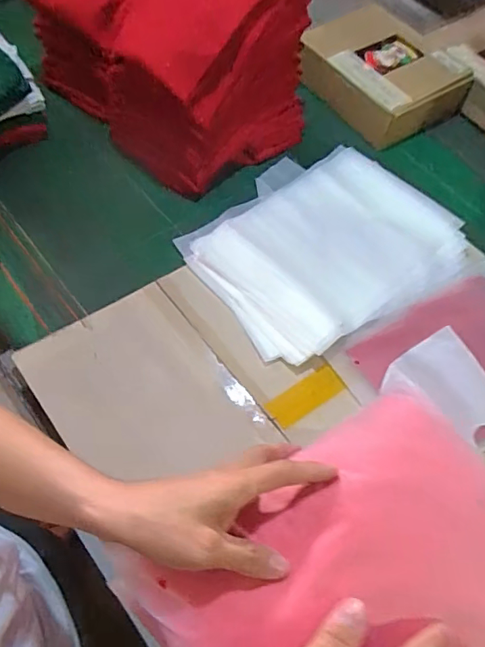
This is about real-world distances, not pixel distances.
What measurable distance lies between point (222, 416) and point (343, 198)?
44.2 centimetres

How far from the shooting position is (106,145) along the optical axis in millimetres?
948

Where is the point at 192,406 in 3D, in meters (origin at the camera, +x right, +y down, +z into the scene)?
(-0.077, 0.129, 0.721)

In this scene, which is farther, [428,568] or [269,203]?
[269,203]

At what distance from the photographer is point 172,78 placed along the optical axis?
867 mm

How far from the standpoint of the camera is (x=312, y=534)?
322 millimetres

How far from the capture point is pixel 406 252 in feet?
2.93

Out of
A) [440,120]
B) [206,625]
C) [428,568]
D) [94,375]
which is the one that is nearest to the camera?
[206,625]

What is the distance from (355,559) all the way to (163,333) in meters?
0.49

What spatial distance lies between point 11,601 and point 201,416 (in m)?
0.39

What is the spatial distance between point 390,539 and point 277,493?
3.15 inches

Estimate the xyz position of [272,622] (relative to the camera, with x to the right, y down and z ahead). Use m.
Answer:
(0.020, 0.189, 0.284)

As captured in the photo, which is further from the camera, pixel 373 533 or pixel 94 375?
pixel 94 375

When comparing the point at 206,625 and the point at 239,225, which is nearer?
the point at 206,625

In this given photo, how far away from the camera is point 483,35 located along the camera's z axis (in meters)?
1.23

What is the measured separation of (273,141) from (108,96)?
0.31m

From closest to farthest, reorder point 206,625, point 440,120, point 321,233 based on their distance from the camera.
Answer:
point 206,625 < point 321,233 < point 440,120

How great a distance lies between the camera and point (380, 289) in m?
0.86

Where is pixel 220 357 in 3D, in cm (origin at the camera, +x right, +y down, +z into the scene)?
(-3.6, 5.6, 73.6)

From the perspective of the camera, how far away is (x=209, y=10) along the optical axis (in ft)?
2.94

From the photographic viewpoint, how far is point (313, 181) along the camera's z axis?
931 millimetres

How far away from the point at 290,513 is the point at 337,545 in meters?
0.04

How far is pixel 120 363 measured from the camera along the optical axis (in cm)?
72.3
